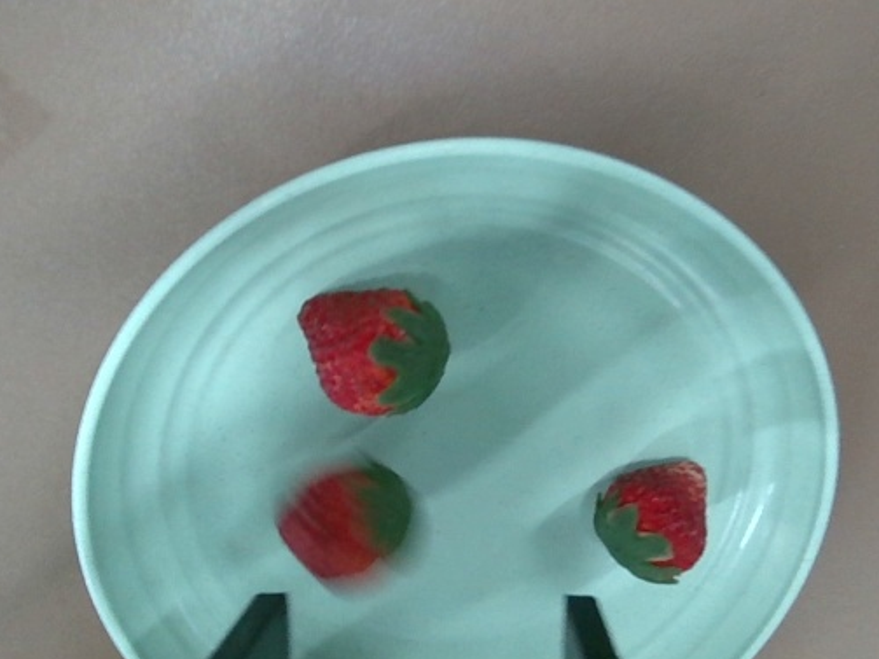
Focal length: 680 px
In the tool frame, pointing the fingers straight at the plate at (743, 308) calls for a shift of 80 mm to the right and 77 mm up.
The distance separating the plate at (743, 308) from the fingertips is 111 mm.
